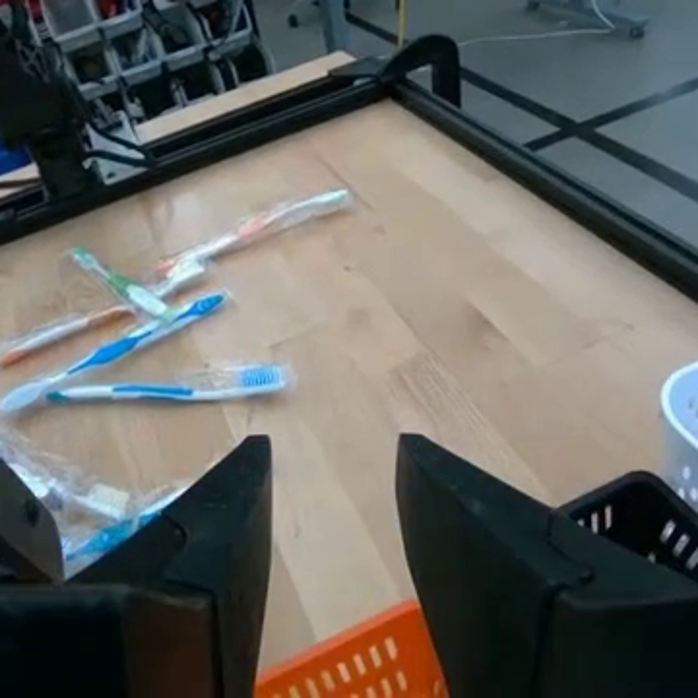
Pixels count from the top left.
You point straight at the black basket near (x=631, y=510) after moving 14.2 cm right and 10.0 cm down.
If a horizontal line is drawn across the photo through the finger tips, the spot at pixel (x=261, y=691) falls below it.
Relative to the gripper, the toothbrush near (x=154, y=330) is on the left.
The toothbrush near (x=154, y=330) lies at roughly 48.7 cm from the camera.
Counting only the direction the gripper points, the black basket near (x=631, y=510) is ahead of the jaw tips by 12.8 cm.
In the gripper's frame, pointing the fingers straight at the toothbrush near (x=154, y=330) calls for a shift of 10.1 cm left and 10.0 cm down.
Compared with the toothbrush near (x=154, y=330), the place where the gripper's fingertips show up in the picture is lower.
